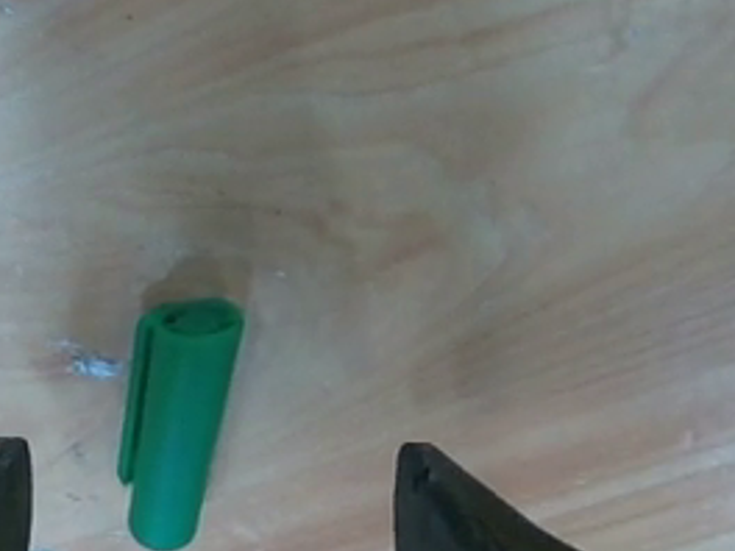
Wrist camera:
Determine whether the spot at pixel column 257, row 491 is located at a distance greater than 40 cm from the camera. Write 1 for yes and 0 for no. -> 0
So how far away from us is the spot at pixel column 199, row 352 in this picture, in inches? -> 5.6 in.
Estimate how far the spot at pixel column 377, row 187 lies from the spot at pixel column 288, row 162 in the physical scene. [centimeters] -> Just about 1.2 cm.
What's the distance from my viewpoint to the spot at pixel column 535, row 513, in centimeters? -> It's 17.3 cm away.
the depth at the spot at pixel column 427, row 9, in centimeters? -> Maybe 13.2 cm.
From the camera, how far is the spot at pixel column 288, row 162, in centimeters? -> That's 14.1 cm.
